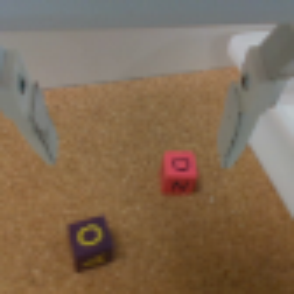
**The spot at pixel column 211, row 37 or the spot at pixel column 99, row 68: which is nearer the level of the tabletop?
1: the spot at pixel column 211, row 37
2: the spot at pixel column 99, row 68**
2

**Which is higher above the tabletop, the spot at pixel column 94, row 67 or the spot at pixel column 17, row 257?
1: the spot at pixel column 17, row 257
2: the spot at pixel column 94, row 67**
2

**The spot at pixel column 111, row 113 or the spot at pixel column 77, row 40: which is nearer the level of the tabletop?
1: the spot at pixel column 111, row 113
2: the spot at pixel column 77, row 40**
1

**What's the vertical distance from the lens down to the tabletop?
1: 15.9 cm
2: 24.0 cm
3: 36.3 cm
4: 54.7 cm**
3

